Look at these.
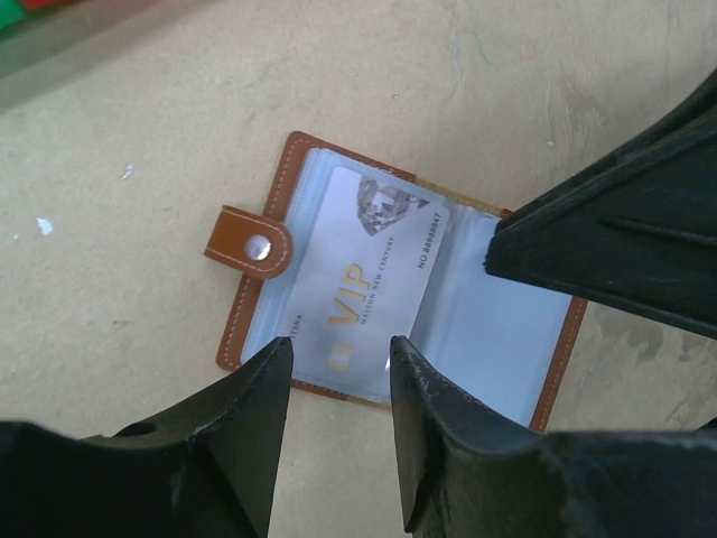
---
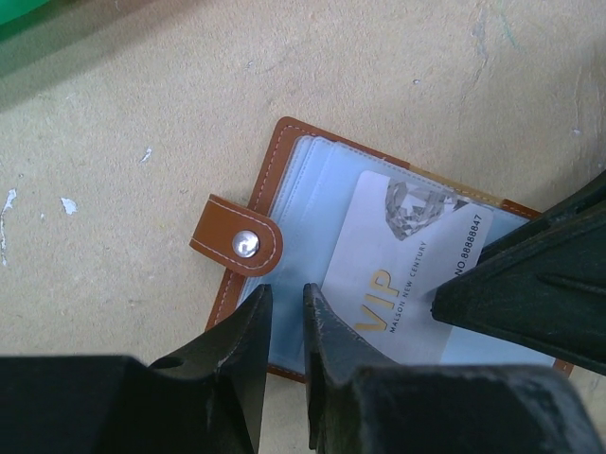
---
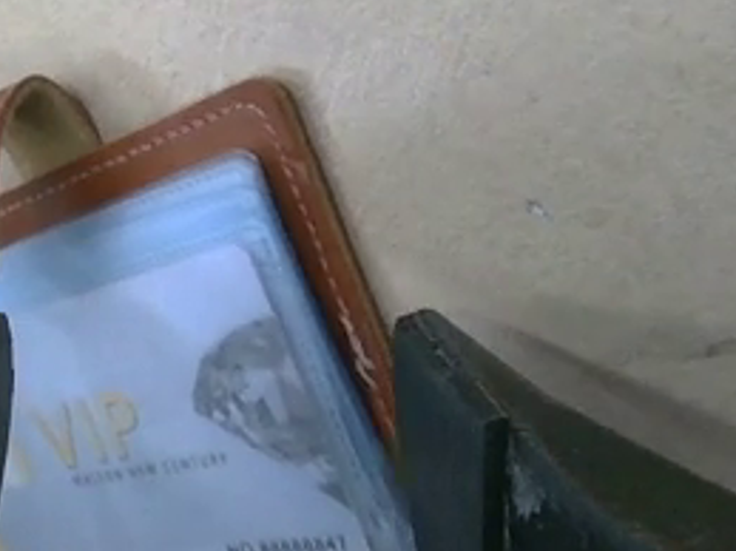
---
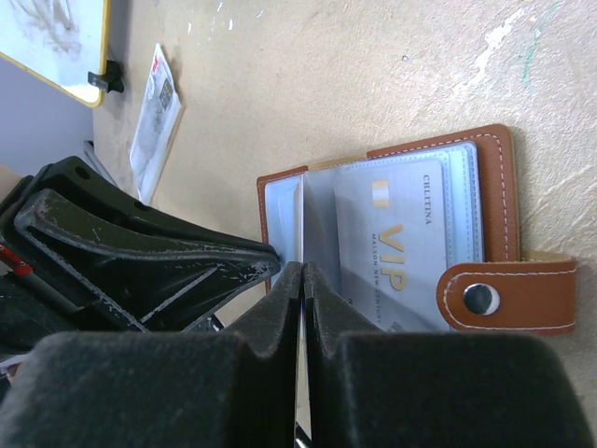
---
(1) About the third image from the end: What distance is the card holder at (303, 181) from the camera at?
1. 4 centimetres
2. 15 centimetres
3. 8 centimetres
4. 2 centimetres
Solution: 2. 15 centimetres
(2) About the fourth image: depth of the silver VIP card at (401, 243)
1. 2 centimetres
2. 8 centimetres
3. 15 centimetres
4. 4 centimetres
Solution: 3. 15 centimetres
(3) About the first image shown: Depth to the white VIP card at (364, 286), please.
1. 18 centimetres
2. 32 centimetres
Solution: 1. 18 centimetres
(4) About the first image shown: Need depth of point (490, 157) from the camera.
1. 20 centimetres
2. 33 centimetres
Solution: 1. 20 centimetres
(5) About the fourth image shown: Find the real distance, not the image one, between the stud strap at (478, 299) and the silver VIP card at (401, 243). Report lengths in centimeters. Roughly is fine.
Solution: 4 centimetres
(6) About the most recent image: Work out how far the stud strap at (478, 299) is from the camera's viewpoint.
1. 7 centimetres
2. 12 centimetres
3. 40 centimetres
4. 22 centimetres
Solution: 2. 12 centimetres
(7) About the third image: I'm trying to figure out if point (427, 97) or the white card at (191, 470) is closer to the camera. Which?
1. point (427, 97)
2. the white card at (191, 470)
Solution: 1. point (427, 97)
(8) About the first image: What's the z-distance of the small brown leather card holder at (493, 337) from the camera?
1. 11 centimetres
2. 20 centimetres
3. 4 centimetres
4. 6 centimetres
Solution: 2. 20 centimetres
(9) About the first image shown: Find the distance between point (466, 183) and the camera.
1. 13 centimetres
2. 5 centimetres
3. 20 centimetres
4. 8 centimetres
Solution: 3. 20 centimetres
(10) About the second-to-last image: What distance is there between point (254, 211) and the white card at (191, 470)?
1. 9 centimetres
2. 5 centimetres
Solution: 2. 5 centimetres
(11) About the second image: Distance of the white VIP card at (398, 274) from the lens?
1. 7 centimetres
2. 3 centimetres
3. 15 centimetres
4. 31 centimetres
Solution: 3. 15 centimetres
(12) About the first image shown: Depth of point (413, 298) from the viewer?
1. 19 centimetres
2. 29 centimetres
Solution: 1. 19 centimetres
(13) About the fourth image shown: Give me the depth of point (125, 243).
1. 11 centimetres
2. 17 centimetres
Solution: 2. 17 centimetres
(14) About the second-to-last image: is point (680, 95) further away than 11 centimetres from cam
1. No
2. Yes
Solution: 2. Yes
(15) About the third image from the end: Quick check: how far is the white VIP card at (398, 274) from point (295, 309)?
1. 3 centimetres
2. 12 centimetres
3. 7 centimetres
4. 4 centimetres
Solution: 4. 4 centimetres
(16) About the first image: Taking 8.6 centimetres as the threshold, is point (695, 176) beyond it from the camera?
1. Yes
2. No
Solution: 1. Yes
